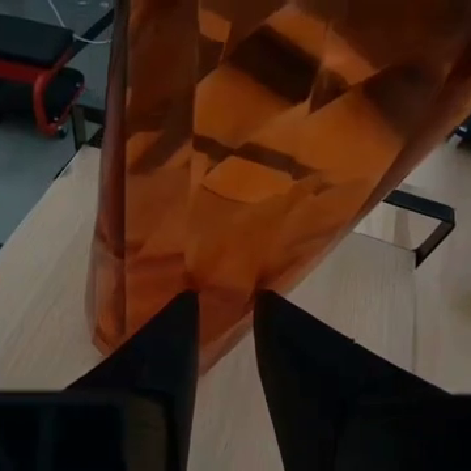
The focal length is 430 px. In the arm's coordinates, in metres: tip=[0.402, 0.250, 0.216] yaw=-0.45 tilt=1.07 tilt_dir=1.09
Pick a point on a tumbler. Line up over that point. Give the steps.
Tumbler: at (298, 144)
Spot straight below the gripper: (231, 323)
Offset right in the image ≈ 0.009 m
Offset up in the image ≈ 0.014 m
Image right, in the arm's axes = (cos(yaw), sin(yaw)) = (cos(-0.45), sin(-0.45)) = (0.900, -0.435)
Image up, in the arm's axes = (-sin(yaw), cos(yaw)) = (0.435, 0.900)
Move = offset right * image right + offset up * image up = 0.009 * (0.900, -0.435) + 0.014 * (0.435, 0.900) = (0.014, 0.009) m
Goal = tip + move = (0.402, 0.250) + (0.014, 0.009) = (0.416, 0.259) m
Distance to move = sqrt(0.014^2 + 0.009^2) = 0.017 m
Lined up before the move (within 0.02 m)? 0.017 < 0.02, so yes
